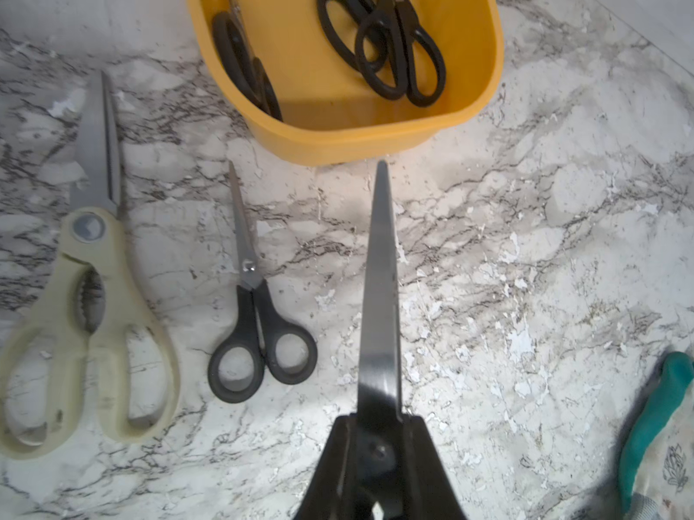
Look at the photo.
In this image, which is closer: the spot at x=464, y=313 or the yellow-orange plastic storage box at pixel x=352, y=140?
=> The yellow-orange plastic storage box at pixel x=352, y=140.
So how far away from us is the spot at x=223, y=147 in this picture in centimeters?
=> 20.0 centimetres.
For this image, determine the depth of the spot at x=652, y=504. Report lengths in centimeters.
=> 22.5 centimetres.
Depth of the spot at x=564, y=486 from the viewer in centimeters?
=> 23.5 centimetres.
